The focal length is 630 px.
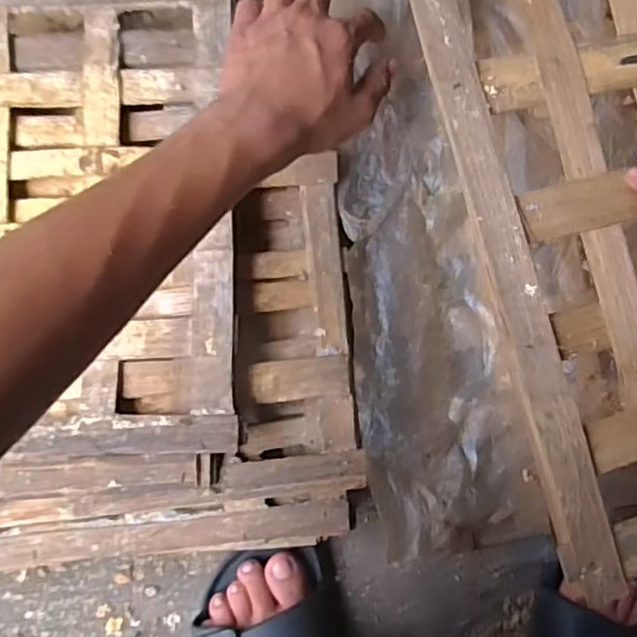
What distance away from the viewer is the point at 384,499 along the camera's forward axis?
45.1cm

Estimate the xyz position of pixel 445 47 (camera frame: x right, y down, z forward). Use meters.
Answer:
(0.075, -0.157, 0.351)

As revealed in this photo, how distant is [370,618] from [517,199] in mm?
371

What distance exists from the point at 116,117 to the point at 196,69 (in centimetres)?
6.7

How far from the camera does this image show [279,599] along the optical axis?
1.697ft

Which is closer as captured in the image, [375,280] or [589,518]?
[589,518]

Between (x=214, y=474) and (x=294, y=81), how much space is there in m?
0.277

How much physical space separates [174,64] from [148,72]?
2.1cm

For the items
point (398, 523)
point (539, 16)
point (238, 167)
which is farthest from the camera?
point (398, 523)

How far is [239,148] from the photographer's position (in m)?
0.329

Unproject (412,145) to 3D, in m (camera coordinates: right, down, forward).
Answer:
(0.077, -0.137, 0.488)

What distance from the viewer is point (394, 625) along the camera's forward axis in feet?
1.755

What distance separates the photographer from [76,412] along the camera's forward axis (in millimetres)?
478

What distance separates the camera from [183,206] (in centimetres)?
30.2

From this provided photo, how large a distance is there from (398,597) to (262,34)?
1.456 feet

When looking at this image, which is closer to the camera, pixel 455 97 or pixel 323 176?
pixel 455 97

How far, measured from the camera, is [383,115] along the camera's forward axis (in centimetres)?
49.2

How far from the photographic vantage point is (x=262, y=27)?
1.262 feet

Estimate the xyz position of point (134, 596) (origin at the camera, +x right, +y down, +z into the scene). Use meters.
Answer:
(-0.142, 0.223, 0.562)

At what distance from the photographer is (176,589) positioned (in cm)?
55.8

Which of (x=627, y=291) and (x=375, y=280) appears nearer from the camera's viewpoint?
(x=627, y=291)

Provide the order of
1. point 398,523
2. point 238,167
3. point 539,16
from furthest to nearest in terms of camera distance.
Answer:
point 398,523 > point 539,16 > point 238,167

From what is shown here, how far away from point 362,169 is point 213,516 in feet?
0.932
